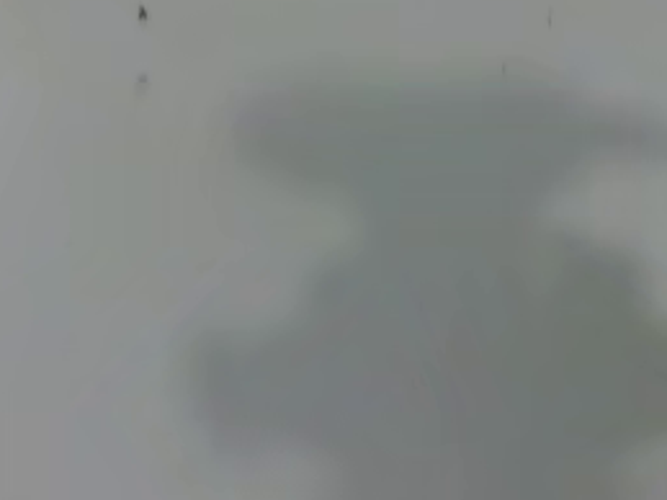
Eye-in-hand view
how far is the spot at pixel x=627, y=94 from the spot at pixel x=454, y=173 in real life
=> 5.7 cm
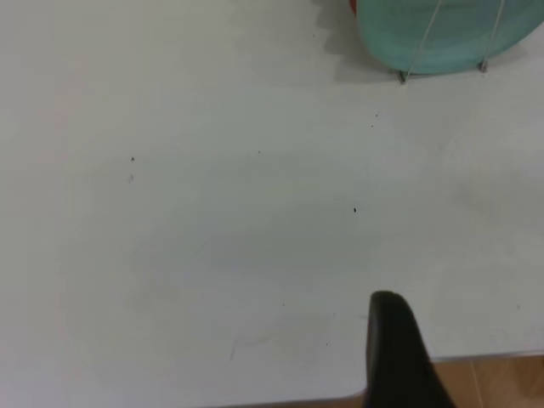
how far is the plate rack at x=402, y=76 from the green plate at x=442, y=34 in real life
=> 5.8 cm
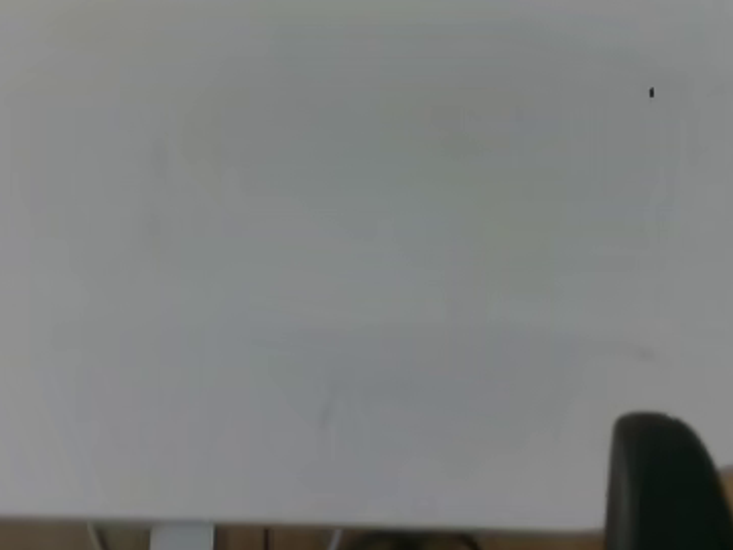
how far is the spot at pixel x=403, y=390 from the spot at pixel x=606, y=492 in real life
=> 32.0 cm
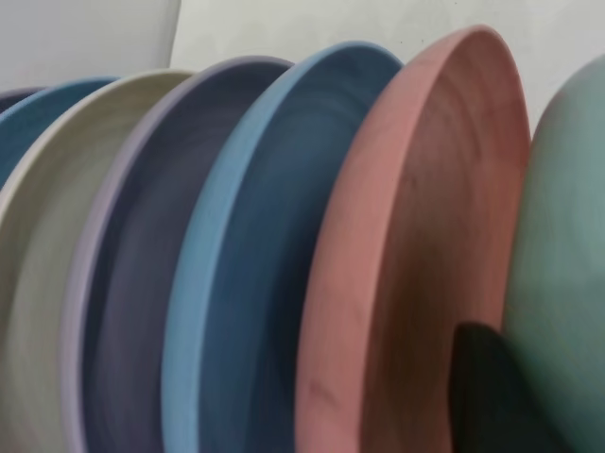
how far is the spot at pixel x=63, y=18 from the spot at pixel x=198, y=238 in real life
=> 29.8 cm
